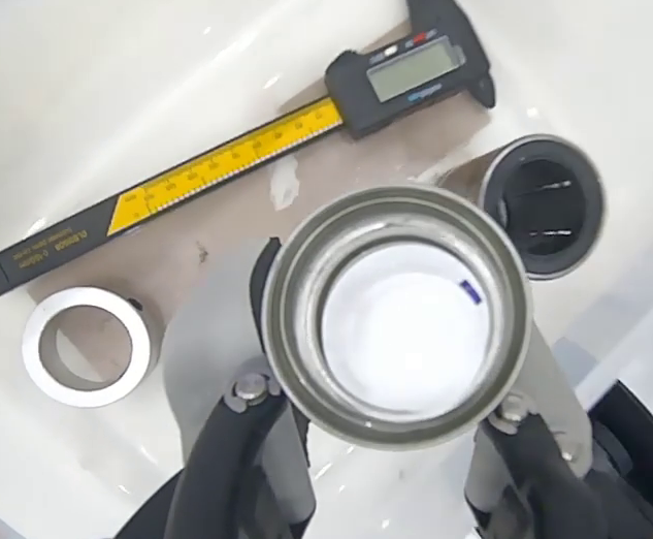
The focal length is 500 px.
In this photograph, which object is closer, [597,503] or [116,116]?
[597,503]

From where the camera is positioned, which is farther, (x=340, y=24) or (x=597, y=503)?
(x=340, y=24)

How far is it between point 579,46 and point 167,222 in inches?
8.06

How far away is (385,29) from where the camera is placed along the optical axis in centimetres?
23.3

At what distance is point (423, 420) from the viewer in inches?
3.56

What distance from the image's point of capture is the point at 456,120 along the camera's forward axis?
23.4 centimetres

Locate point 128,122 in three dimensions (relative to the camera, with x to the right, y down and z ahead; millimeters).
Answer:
(-85, -63, 229)

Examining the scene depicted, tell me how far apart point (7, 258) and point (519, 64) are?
246mm

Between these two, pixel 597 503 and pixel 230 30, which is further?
pixel 230 30

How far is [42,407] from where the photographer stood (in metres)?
0.23

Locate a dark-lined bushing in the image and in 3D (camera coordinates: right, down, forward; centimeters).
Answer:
(542, 220), at (8.2, -1.9, 18.0)

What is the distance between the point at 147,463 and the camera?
232mm

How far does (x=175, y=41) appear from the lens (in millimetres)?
230

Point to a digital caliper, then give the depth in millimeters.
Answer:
[246,144], 221 millimeters

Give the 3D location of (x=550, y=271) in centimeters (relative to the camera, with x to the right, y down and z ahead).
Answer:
(7.9, 0.0, 16.6)

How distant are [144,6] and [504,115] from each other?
0.558ft

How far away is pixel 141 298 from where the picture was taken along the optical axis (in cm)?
22.8

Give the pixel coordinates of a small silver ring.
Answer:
(39, 361)

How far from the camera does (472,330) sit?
9.0cm

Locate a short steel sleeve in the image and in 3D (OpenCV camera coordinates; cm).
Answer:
[283, 330], at (-0.8, 1.2, 9.5)
